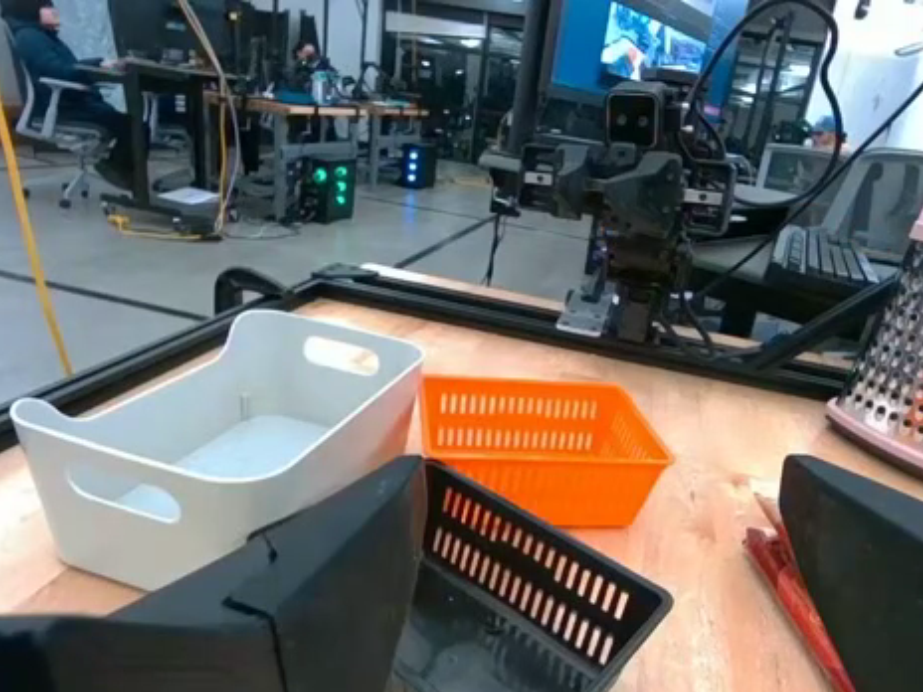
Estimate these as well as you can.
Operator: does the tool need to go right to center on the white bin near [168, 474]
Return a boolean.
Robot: False
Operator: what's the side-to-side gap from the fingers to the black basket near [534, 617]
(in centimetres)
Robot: Left: 1.5 centimetres
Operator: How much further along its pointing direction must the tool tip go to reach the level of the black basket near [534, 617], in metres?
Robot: 0.164 metres
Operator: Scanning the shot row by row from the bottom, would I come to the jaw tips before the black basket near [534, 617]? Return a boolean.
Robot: False
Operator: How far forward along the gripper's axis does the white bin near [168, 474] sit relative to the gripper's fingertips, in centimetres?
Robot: 14.4 centimetres
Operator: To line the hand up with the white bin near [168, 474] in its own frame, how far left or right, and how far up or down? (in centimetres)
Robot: Left: 17.1 centimetres and down: 8.2 centimetres
